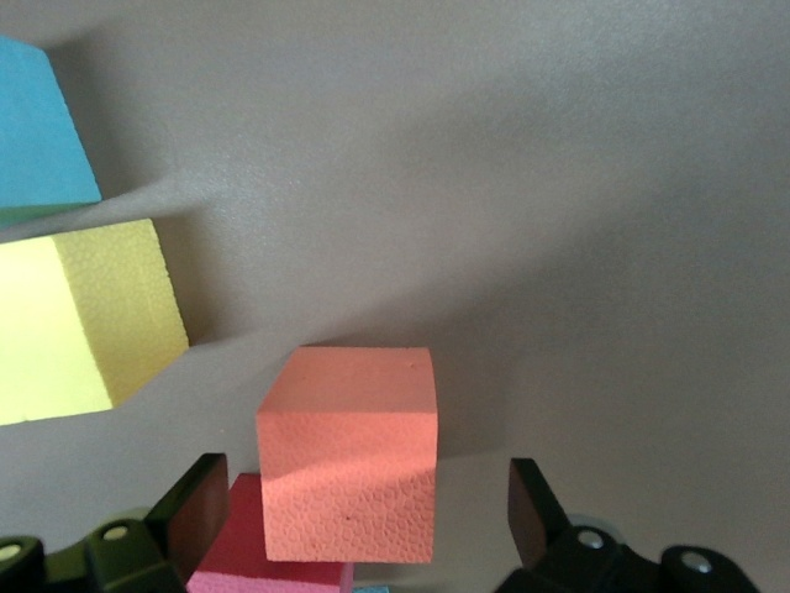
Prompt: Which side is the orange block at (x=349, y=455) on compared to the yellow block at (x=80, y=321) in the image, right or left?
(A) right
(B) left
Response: A

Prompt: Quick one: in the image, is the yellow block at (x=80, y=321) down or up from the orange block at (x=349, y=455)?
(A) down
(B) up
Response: B

